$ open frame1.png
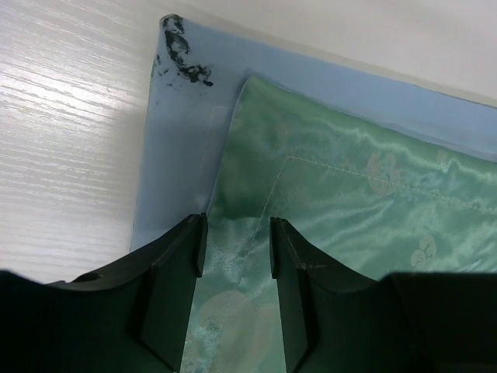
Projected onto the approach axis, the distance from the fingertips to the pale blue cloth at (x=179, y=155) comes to 2 cm.
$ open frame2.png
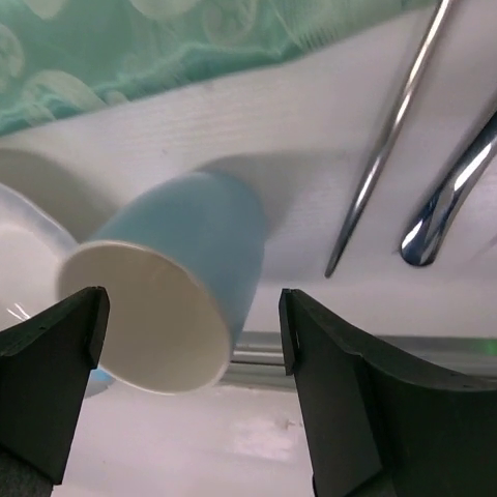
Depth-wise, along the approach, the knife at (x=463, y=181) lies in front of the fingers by 6 cm.
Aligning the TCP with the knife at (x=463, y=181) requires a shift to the right.
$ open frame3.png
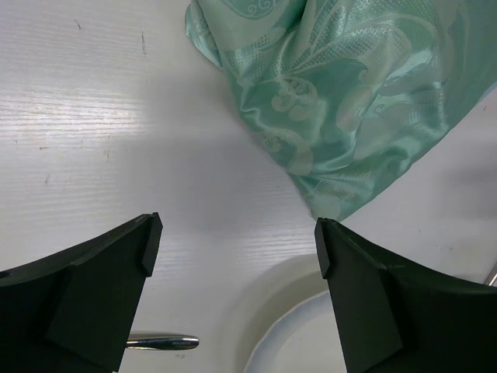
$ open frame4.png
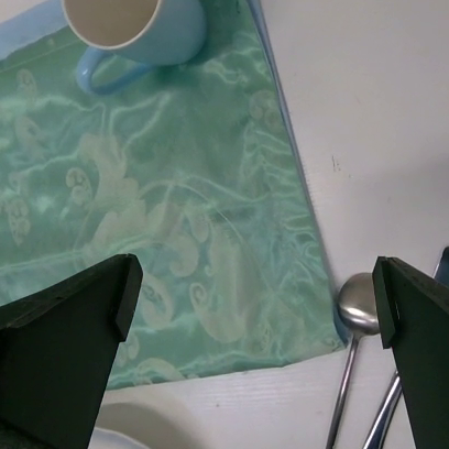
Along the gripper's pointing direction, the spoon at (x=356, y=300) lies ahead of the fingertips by 10 cm.
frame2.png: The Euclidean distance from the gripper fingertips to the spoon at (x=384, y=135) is 12 cm.
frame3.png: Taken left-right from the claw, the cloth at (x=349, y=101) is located 8 cm to the right.
